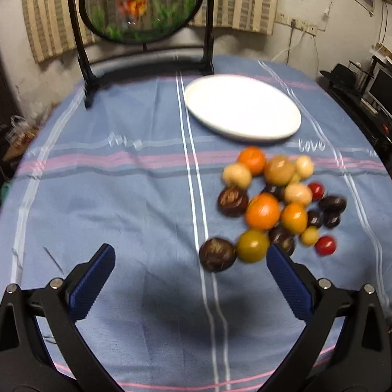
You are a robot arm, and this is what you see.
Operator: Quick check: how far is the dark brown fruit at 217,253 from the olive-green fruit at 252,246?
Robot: 4.1 cm.
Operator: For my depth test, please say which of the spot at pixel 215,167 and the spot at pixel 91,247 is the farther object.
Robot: The spot at pixel 215,167.
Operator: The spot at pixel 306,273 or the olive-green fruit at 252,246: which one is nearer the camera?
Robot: The spot at pixel 306,273.
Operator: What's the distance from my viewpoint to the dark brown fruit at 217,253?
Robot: 19.8 cm.
